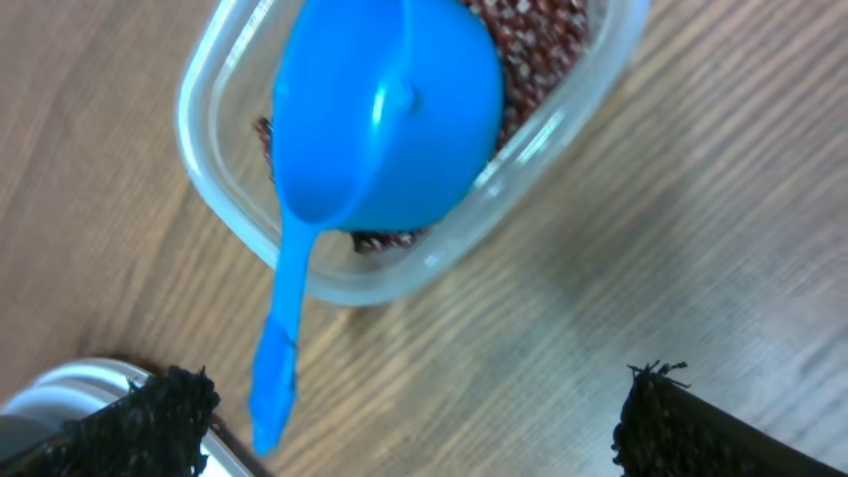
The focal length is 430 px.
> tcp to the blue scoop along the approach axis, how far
5.1 cm along the approach axis.
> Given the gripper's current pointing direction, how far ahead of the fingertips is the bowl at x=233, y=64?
Still 9.5 cm.
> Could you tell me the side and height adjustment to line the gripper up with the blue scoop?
Slide 0.3 cm left and 4.6 cm up.
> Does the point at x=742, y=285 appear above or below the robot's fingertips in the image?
In the image, the point at x=742, y=285 is above the robot's fingertips.
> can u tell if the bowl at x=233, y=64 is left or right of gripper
My answer: left.
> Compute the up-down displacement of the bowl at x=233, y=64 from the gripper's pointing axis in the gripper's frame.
I'd say 6.4 cm up.
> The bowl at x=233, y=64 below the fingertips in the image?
No.
